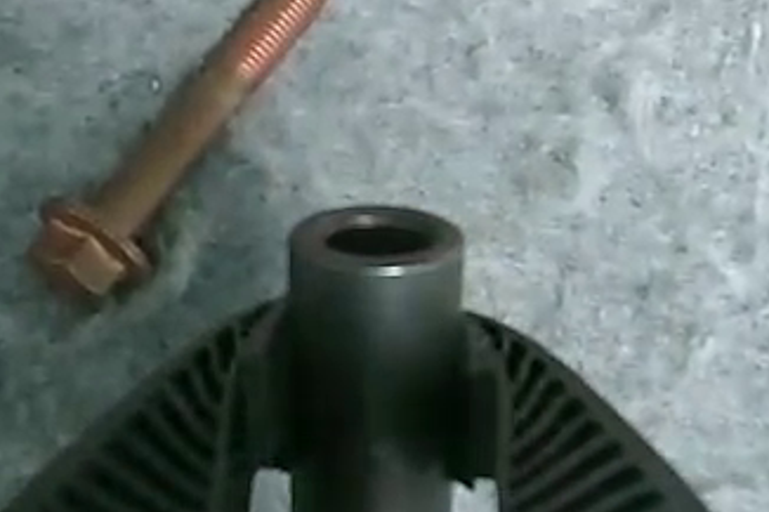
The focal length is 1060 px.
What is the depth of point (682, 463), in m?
0.184
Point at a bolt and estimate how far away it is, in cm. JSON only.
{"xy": [88, 253], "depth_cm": 16.4}
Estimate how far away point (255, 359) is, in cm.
11.3
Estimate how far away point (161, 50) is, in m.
0.195
